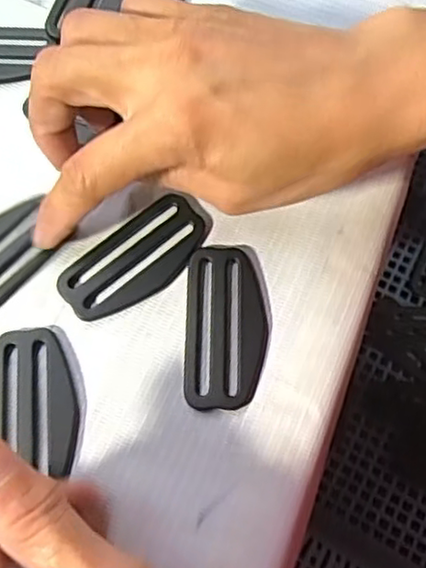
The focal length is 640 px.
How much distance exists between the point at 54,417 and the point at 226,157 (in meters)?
0.109

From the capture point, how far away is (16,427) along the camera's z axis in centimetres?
22.8

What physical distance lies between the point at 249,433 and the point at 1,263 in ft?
0.368

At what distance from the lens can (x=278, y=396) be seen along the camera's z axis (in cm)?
23.5

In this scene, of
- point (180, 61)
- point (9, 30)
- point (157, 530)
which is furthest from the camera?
point (9, 30)

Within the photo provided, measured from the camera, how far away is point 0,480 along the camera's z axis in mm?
181

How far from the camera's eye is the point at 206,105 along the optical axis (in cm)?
18.9

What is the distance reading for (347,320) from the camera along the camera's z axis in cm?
24.3

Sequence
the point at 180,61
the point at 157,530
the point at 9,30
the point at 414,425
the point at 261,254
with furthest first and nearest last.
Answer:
the point at 414,425, the point at 9,30, the point at 261,254, the point at 157,530, the point at 180,61

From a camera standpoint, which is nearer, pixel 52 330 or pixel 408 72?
pixel 408 72

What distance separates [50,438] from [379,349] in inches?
10.14

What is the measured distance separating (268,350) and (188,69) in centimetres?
10.6

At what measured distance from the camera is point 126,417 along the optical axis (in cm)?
23.4

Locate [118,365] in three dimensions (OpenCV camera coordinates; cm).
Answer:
(-3.4, 2.9, 23.9)

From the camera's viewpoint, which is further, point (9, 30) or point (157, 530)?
point (9, 30)

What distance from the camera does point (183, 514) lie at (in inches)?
8.82

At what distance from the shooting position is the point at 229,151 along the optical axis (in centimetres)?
19.5

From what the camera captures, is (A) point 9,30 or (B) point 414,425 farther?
(B) point 414,425

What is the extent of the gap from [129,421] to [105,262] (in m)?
0.060

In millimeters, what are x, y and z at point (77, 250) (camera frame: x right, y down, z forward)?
(-52, -13, 250)

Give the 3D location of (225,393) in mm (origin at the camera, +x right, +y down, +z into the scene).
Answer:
(4, 38, 234)

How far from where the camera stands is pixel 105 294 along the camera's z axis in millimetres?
245

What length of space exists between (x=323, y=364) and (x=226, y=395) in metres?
0.037
